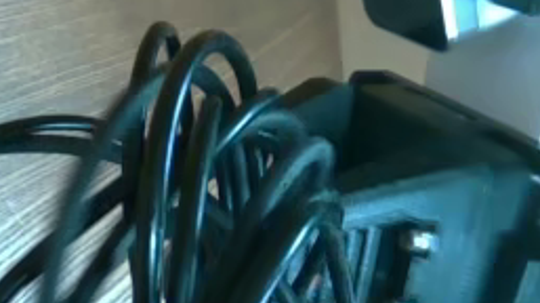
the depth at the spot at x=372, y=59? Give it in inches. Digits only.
33.2
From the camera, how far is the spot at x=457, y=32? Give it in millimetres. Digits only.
182
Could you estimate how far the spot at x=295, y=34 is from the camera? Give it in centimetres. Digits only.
68.3
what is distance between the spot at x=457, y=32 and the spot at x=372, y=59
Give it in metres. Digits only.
0.669
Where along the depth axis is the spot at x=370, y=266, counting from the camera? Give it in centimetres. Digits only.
17.6
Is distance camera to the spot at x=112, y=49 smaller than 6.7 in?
Nope
